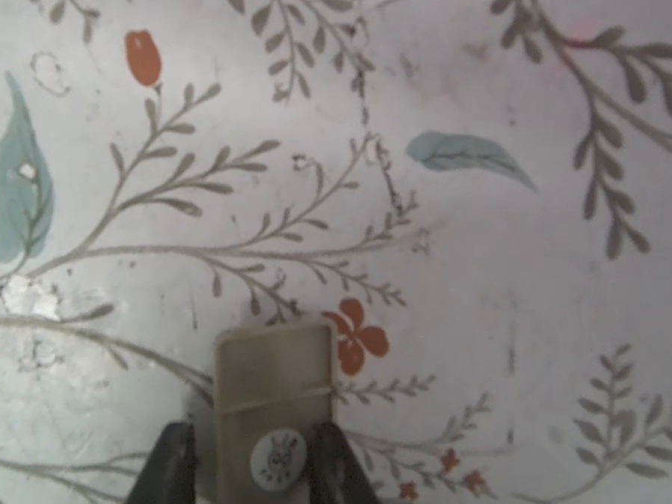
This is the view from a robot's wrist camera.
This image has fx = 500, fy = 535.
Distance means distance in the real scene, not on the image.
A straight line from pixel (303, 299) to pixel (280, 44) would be 45 mm long.
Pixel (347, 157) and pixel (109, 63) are 47 mm apart.
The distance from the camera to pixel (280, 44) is 87 mm.
